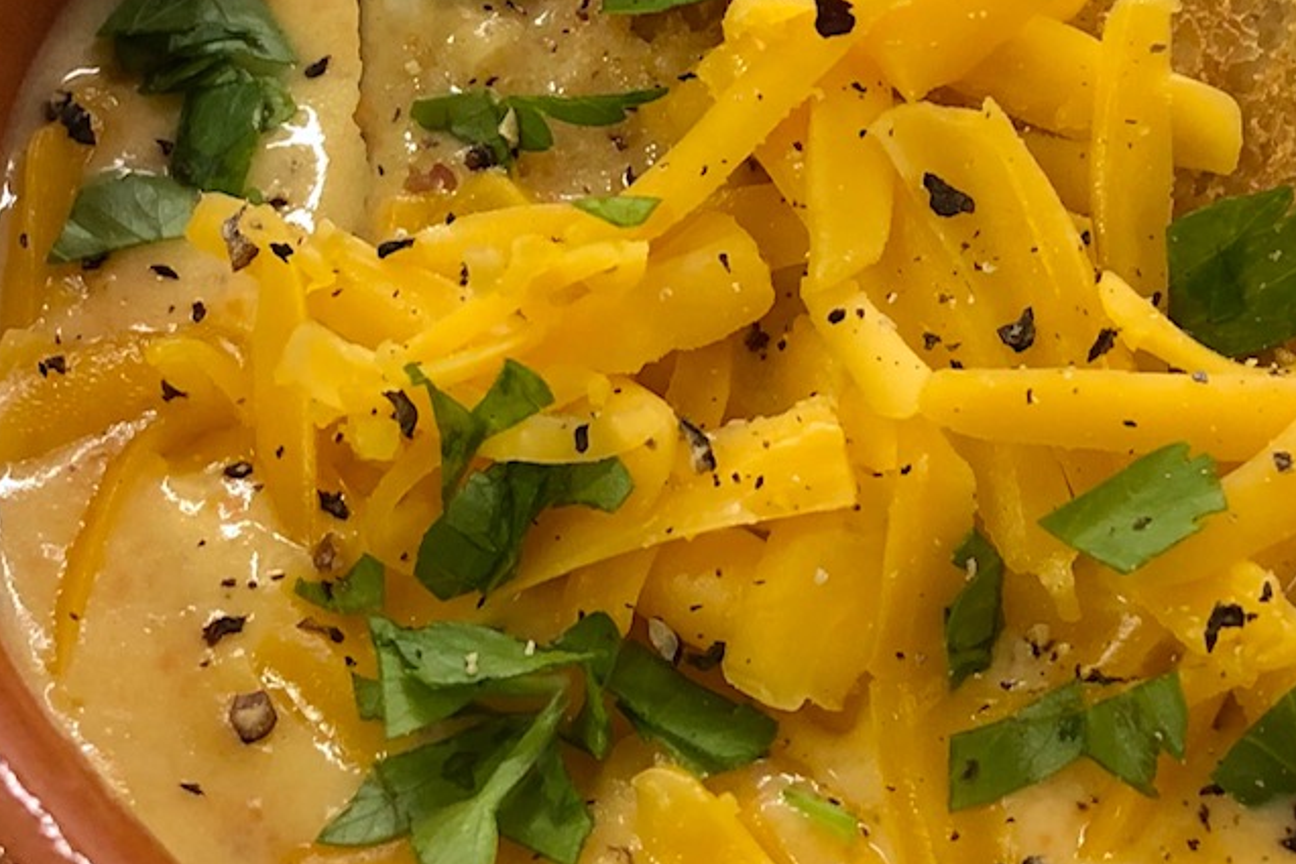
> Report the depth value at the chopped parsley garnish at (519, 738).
28.5 centimetres
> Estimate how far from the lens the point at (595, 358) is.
29.0 centimetres
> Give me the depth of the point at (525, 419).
28.7 centimetres
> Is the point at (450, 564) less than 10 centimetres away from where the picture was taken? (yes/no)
no
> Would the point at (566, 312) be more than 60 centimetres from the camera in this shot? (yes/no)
no
